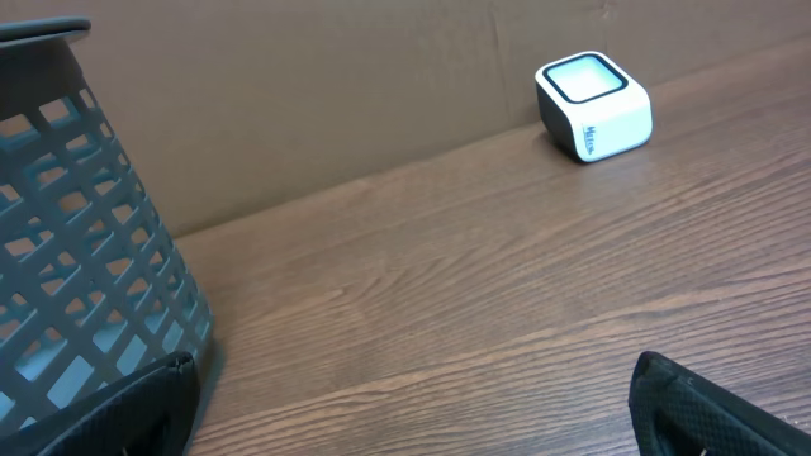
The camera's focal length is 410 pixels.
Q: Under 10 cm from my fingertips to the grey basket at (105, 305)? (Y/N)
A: N.
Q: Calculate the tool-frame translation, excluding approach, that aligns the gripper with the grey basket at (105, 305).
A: Left 18.7 cm; down 8.1 cm.
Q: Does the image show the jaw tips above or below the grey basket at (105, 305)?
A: Below.
